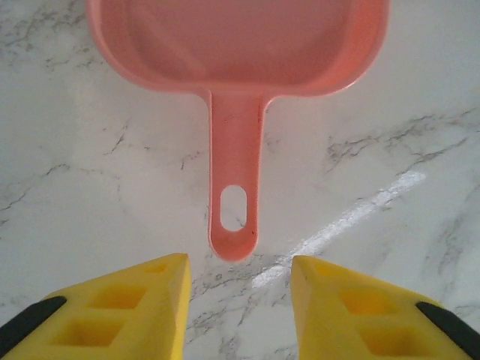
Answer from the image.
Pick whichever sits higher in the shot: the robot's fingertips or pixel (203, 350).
the robot's fingertips
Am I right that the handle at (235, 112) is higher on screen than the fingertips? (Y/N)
Y
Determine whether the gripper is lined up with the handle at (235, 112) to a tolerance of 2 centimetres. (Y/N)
N
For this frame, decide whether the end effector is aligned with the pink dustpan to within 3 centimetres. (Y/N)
N
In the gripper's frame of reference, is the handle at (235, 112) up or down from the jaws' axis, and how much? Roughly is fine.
up 3 centimetres
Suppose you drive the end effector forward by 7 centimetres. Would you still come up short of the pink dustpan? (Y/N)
Y
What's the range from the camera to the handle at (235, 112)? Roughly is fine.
14 centimetres
